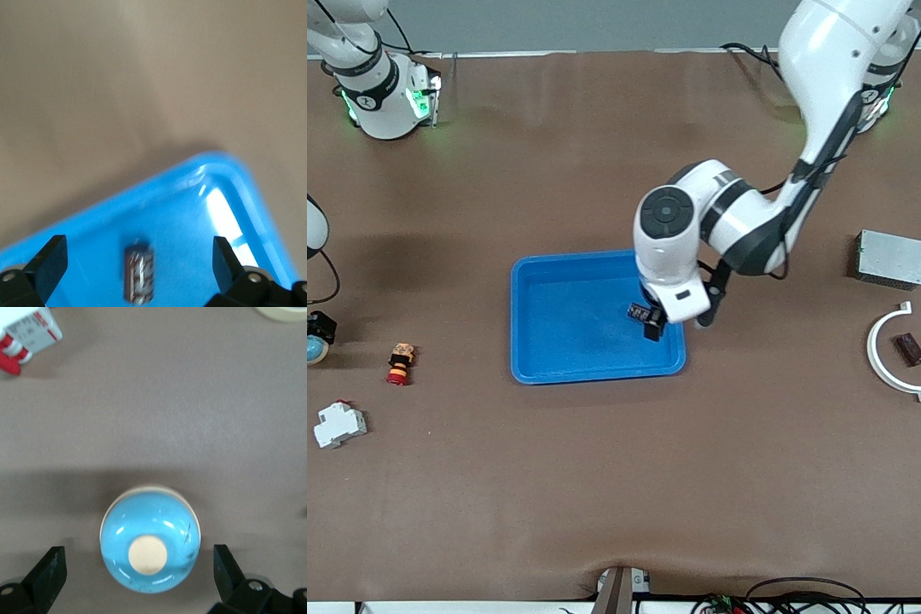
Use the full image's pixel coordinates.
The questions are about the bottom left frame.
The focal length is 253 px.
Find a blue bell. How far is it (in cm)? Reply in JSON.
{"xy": [149, 540], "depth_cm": 13.3}
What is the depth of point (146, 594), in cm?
17.0
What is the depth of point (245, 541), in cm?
17.0
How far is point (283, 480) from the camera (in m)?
0.17
